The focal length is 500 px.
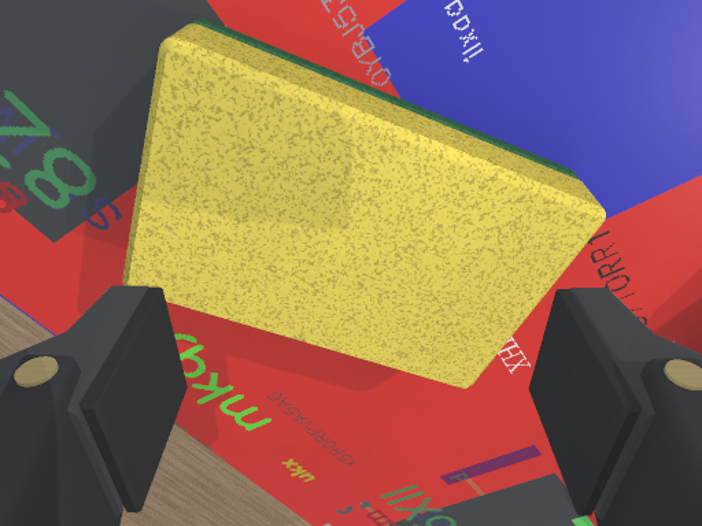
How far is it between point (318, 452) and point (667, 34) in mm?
188

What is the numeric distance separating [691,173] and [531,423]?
112 millimetres

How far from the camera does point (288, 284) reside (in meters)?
0.130

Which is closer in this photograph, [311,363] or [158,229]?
[158,229]

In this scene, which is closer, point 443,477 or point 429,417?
point 429,417

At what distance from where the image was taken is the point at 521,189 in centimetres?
11.3

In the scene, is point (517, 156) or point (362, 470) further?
point (362, 470)

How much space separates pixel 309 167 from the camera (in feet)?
0.363

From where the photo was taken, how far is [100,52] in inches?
4.74

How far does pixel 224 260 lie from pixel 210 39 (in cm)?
5.1

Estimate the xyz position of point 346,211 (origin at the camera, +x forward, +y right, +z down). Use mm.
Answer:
(117, -1, -12)

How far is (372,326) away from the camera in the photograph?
0.138 m

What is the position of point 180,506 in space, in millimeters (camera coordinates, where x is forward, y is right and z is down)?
(1834, -629, 897)

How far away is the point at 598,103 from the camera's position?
4.93 inches

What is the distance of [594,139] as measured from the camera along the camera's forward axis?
131mm

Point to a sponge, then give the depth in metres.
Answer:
(342, 210), 0.117 metres

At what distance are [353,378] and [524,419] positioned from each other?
0.072 metres

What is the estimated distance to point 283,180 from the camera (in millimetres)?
113
